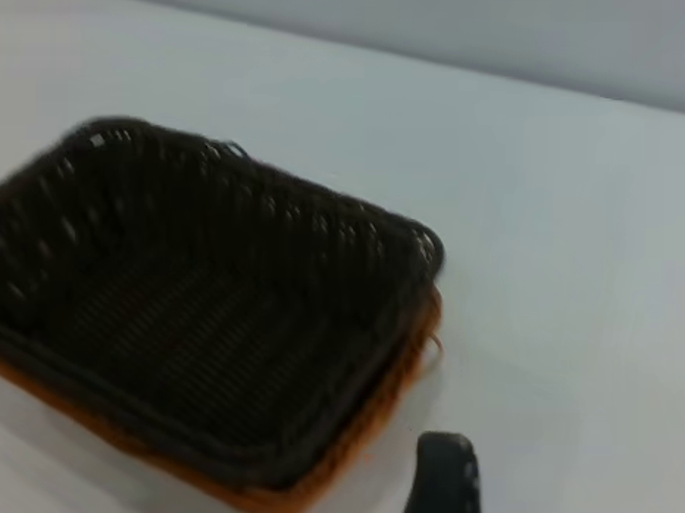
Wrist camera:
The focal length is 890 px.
| depth at the spot at pixel (237, 105) (inches) | 33.1 |
| less depth (the spot at pixel (325, 165) vs the spot at pixel (197, 338)) | spot at pixel (197, 338) |
| the spot at pixel (396, 12) depth value (inches) | 35.4 |
| the spot at pixel (478, 399) z distance from camera (inches) | 24.7 |
| distance from camera to the spot at pixel (185, 299) (inches) | 26.4 |
| the spot at pixel (648, 305) depth estimate (inches) | 26.5 |
| estimated 3D distance, the spot at pixel (237, 105) to the spot at pixel (325, 165) (inches) | 4.7 |
